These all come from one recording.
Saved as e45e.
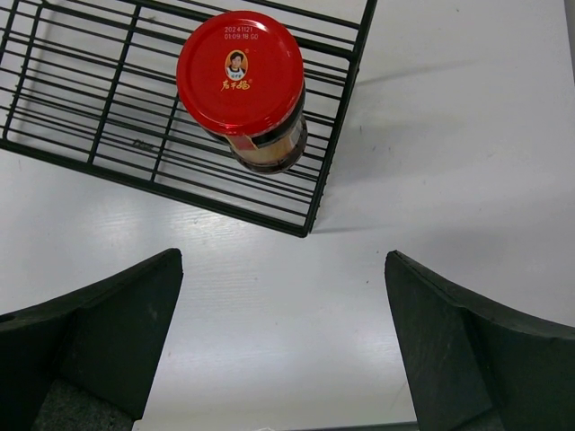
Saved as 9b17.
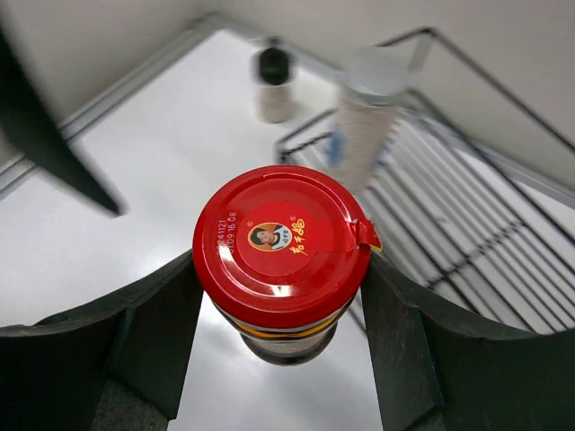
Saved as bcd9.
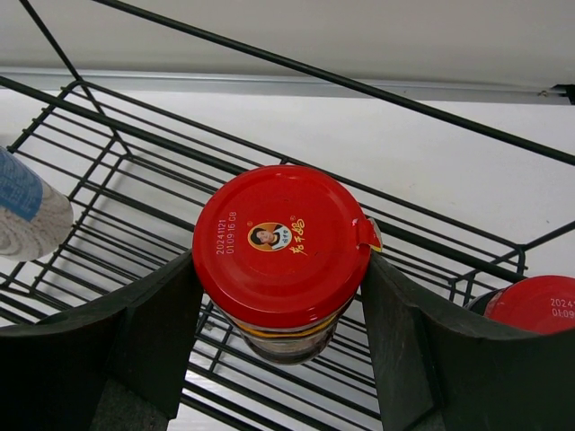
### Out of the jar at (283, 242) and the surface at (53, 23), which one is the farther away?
surface at (53, 23)

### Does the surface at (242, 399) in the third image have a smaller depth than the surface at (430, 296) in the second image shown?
No.

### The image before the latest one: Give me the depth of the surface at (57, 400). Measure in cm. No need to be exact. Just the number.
6

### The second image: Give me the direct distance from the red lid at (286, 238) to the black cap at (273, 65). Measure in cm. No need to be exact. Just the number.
47

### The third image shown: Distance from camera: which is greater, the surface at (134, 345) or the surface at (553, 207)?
surface at (553, 207)

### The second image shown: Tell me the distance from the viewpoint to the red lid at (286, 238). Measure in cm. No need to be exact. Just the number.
13

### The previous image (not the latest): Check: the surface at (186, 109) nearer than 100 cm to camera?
Yes.

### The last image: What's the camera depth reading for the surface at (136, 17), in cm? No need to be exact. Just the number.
44

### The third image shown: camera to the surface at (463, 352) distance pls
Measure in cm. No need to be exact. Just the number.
5

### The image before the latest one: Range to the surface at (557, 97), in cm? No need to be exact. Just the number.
50

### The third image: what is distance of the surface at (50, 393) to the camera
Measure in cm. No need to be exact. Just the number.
6

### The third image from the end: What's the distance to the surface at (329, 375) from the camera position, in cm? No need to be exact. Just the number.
44

